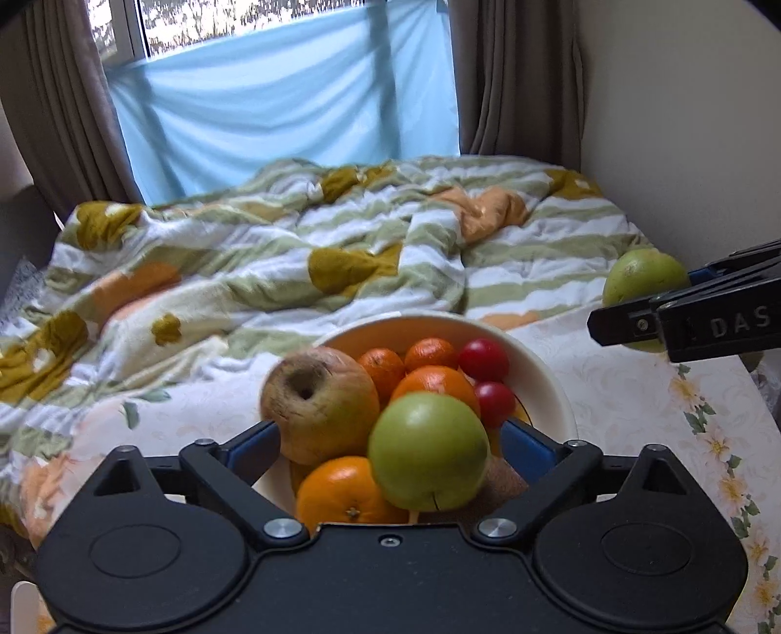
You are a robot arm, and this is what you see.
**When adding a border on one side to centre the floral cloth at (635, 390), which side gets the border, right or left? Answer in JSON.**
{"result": "right"}

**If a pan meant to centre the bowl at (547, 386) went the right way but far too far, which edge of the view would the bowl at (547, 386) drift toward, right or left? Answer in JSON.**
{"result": "left"}

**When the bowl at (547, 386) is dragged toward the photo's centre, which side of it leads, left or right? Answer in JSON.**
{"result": "left"}

